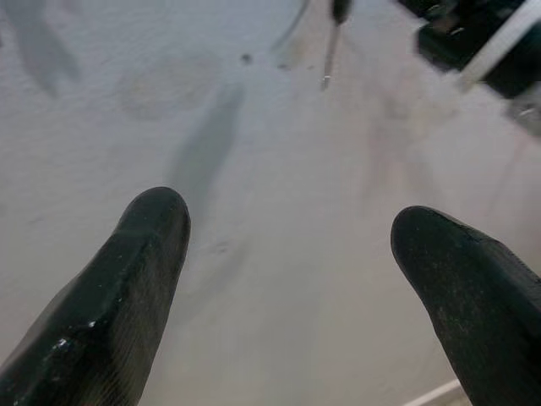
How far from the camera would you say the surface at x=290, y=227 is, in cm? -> 38.8
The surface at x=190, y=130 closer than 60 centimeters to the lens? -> Yes.
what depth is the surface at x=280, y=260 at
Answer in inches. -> 15.9
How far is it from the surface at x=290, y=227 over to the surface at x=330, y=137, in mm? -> 109
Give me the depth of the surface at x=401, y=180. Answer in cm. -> 42.8
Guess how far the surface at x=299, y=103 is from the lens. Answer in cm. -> 32.0
